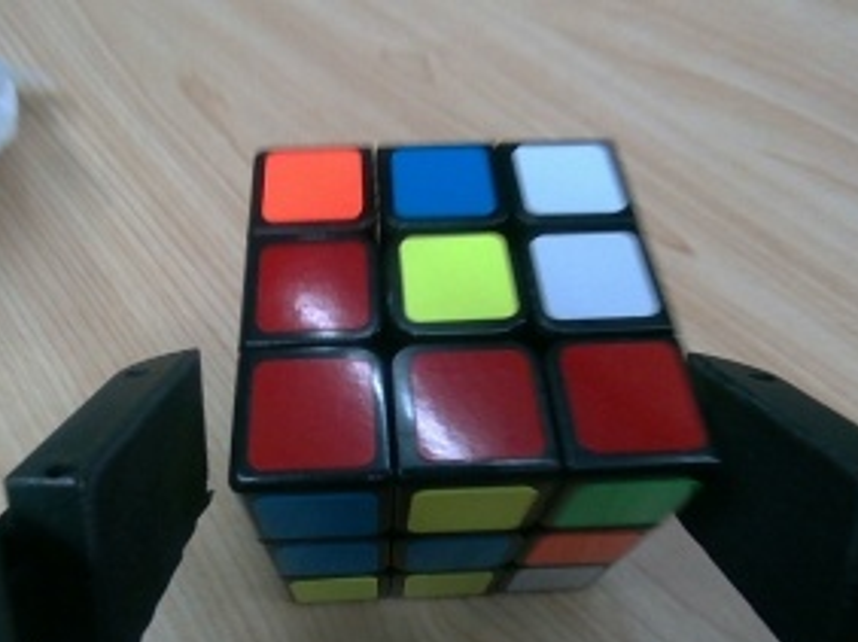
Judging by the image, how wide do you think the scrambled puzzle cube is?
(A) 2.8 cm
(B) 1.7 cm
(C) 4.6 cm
(C) 4.6 cm
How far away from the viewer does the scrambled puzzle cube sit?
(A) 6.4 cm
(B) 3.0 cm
(A) 6.4 cm
